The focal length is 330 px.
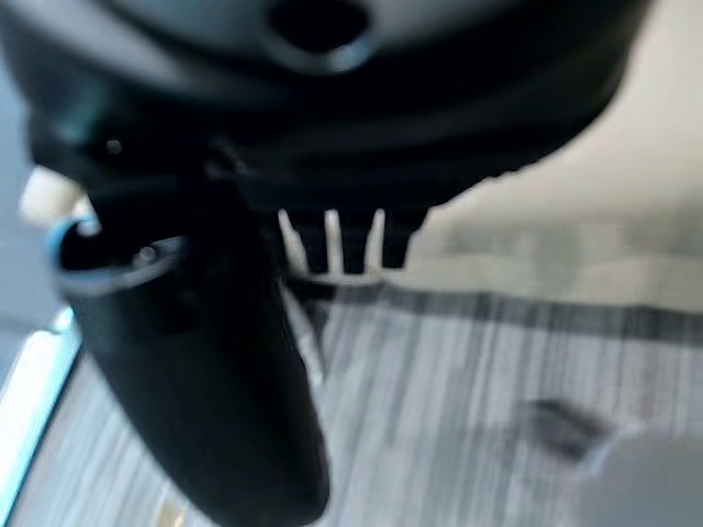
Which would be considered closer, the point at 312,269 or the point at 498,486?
the point at 312,269

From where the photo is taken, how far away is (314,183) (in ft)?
0.226

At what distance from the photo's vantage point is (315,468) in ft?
0.328

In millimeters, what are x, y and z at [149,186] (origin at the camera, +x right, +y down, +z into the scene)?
(-36, -16, 60)

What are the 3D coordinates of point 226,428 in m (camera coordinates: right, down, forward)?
(-0.030, 0.037, 0.079)

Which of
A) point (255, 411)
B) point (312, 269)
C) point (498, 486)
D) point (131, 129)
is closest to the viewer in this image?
point (131, 129)

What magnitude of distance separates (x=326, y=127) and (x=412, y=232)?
0.064 metres

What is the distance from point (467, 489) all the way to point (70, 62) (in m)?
0.932

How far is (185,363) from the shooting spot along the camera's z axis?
69 mm

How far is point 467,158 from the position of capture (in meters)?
0.068

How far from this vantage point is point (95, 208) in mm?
62

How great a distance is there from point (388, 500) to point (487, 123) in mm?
982

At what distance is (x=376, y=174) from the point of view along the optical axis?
0.068m

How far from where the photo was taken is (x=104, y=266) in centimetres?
6.4

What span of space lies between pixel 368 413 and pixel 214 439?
36.15 inches

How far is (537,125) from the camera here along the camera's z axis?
6.2cm

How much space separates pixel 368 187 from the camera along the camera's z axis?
7.3cm

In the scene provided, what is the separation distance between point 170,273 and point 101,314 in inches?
0.64

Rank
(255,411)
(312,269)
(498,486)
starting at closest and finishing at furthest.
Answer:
(255,411) → (312,269) → (498,486)

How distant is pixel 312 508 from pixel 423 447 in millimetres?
831

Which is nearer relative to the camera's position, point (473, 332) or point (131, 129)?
point (131, 129)

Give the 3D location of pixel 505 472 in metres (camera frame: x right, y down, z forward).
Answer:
(0.341, 0.435, 0.729)
